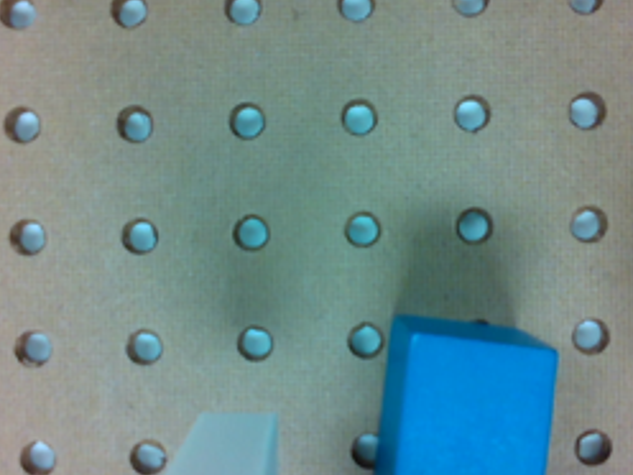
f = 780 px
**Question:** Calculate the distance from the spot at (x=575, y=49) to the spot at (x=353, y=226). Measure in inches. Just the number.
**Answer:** 2.5

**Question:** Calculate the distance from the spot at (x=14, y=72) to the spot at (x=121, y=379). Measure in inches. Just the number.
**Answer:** 2.9

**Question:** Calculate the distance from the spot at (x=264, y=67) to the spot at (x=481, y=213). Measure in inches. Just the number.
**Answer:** 2.3

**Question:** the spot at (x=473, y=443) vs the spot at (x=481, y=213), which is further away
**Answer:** spot at (x=481, y=213)

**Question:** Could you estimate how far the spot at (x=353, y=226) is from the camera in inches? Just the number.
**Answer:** 7.0

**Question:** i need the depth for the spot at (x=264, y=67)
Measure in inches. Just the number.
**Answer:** 6.9

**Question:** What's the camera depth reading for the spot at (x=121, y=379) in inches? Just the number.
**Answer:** 7.0

